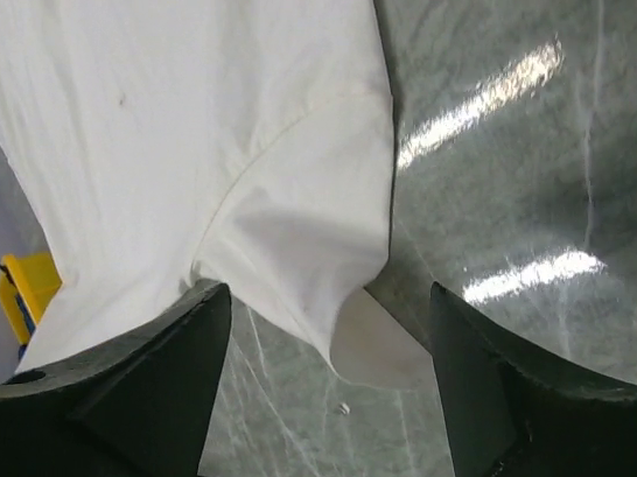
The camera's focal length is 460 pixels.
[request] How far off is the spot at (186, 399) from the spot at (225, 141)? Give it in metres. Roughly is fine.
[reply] About 0.19 metres.
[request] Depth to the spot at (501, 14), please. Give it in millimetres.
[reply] About 144 millimetres.
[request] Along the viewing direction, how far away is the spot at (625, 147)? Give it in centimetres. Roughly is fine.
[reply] About 13 centimetres.
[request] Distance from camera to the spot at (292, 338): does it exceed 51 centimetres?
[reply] Nope.
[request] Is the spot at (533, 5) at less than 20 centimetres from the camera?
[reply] Yep.
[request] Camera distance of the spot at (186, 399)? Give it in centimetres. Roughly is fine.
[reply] About 11 centimetres.
